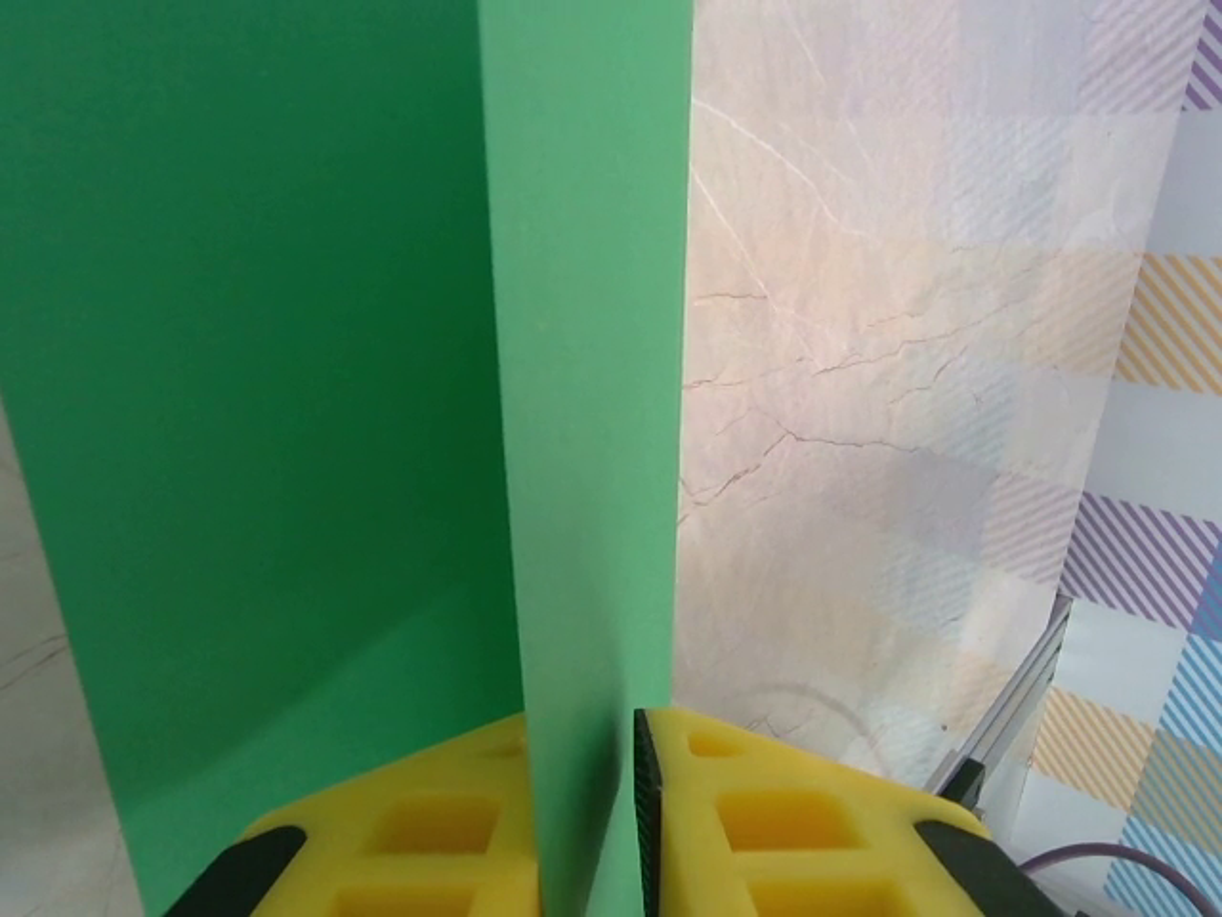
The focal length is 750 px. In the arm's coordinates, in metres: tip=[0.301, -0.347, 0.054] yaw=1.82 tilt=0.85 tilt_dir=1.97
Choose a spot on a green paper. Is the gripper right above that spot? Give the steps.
Green paper: at (249, 333)
Going straight down, the gripper lands at: (447, 649)
Error right in the image ~ -0.022 m
Error up in the image ~ 0.051 m
Image right, in the arm's axes = (cos(yaw), sin(yaw)) = (cos(1.82), sin(1.82)) = (-0.247, 0.969)
Image up, in the arm's axes = (-sin(yaw), cos(yaw)) = (-0.969, -0.247)
Move = error right * image right + error up * image up = -0.022 * (-0.247, 0.969) + 0.051 * (-0.969, -0.247) = (-0.044, -0.034) m
Goal = tip + move = (0.301, -0.347) + (-0.044, -0.034) = (0.257, -0.381) m
Distance to move = sqrt((-0.044)**2 + (-0.034)**2) = 0.056 m
Lined up (within 0.02 m)? 0.056 >= 0.02, so no
